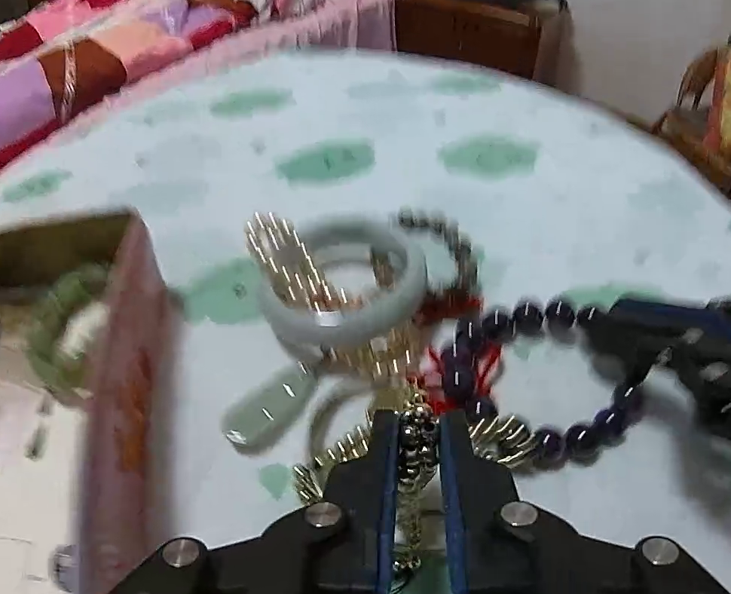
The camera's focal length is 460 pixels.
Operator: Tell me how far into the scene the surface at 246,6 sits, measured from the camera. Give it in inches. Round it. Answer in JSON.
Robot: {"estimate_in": 43}
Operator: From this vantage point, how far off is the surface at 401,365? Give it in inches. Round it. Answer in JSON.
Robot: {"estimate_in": 7}
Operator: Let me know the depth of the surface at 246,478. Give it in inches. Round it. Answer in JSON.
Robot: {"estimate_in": 6}
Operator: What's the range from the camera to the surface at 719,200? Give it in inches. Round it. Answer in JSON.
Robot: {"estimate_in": 10}
